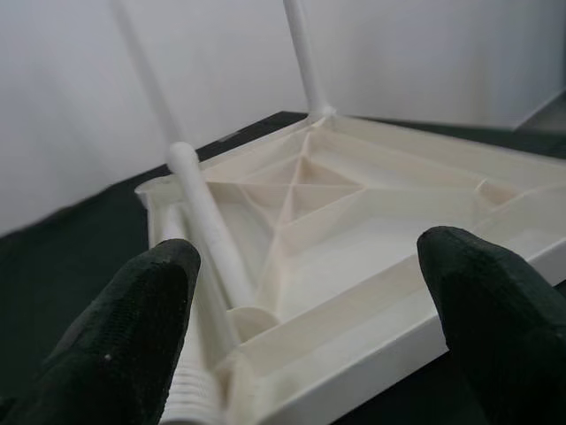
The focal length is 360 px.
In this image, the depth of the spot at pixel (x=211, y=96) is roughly 831 millimetres.
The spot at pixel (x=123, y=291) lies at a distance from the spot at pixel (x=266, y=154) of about 461 millimetres.
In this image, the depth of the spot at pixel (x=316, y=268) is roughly 270 millimetres.
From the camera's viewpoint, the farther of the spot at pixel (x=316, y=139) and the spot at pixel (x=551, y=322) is the spot at pixel (x=316, y=139).
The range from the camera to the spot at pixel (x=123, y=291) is 68 millimetres.
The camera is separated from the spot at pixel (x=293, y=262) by 281 millimetres.
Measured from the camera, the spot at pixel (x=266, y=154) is 519 millimetres away.
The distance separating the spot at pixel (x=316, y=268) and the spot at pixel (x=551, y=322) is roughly 215 millimetres.
